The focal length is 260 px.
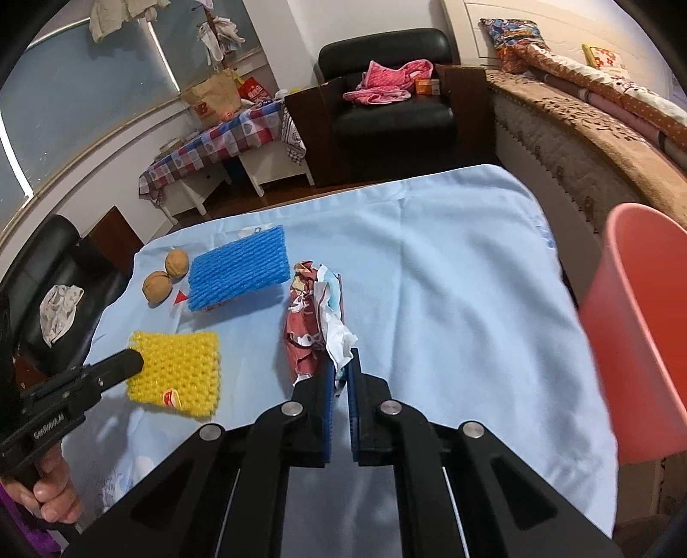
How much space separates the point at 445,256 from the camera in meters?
0.185

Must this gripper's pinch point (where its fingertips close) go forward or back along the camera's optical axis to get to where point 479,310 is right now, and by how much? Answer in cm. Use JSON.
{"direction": "forward", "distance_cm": 2.2}

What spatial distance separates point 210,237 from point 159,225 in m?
1.906

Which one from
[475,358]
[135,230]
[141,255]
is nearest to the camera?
[475,358]

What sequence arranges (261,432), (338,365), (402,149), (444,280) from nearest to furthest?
(261,432)
(338,365)
(444,280)
(402,149)

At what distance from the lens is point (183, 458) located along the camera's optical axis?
0.050m

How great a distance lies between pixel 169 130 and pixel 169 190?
2.083 feet

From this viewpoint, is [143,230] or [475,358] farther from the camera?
[143,230]

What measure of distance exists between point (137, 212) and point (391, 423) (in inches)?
83.43

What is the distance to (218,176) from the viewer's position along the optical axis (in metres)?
1.747

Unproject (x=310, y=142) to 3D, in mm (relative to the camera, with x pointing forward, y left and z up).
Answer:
(1119, 150, 716)

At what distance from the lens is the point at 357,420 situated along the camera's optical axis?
77 mm

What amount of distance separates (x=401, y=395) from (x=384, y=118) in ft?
3.831

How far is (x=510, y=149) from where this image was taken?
30.73 inches

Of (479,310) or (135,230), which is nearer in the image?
(479,310)

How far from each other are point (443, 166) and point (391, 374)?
120.5cm

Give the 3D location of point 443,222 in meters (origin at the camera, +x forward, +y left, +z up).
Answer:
(0.203, -0.084, 0.057)

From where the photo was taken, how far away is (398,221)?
0.712ft

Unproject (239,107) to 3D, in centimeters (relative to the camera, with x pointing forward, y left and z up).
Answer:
(136.3, 69.0, 124.2)

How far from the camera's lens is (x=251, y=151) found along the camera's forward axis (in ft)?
4.130

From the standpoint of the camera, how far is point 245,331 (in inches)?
7.70

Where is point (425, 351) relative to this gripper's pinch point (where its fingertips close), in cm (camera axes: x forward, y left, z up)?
(1.8, -4.8, 0.1)

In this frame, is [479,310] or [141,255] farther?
[141,255]

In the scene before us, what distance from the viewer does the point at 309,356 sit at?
0.132 meters

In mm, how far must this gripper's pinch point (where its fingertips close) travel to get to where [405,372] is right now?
39

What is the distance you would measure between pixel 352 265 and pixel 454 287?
80 millimetres

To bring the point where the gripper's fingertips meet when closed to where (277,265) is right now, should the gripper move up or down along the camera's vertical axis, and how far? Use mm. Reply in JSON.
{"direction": "up", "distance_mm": 55}
